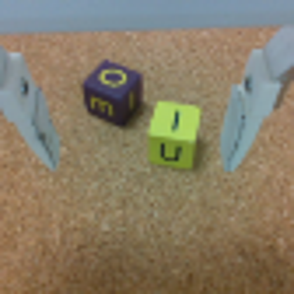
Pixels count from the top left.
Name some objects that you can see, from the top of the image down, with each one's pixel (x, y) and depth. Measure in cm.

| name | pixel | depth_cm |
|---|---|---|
| purple letter cube | [113, 92] | 28.1 |
| yellow-green letter cube | [173, 124] | 26.7 |

